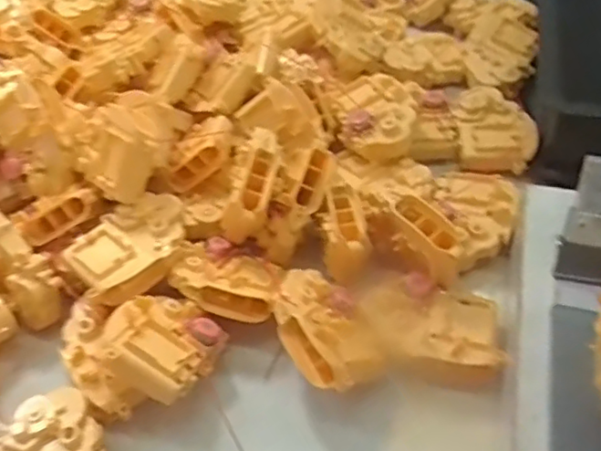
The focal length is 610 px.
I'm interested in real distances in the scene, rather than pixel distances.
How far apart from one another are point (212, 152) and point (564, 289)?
291 mm

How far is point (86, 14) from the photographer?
0.707m

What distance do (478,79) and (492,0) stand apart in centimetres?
15.2

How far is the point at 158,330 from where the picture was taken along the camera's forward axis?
0.420 metres

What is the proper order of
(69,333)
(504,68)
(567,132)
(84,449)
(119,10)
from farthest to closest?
(119,10) → (504,68) → (567,132) → (69,333) → (84,449)

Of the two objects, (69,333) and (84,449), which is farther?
(69,333)

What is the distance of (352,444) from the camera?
416mm

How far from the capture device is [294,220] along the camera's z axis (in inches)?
18.78

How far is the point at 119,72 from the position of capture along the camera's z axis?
1.882 feet

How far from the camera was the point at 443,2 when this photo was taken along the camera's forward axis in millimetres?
728

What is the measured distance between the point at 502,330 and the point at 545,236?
8.2 centimetres

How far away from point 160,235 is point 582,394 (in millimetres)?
304

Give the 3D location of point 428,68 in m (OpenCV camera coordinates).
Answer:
(0.133, -0.164, 0.650)

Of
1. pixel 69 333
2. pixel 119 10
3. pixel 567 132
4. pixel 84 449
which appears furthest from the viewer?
pixel 119 10

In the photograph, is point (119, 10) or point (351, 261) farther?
point (119, 10)

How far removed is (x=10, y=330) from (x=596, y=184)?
0.418 m

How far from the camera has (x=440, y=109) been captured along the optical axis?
0.609 meters

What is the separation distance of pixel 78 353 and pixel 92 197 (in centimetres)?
12.9

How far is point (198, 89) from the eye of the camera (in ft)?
1.937

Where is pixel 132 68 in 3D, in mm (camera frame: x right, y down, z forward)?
(-159, -150, 574)

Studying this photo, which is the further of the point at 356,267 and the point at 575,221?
the point at 356,267

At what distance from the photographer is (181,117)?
1.934 ft

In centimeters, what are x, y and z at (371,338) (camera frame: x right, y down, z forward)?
(5.0, 8.0, 44.1)
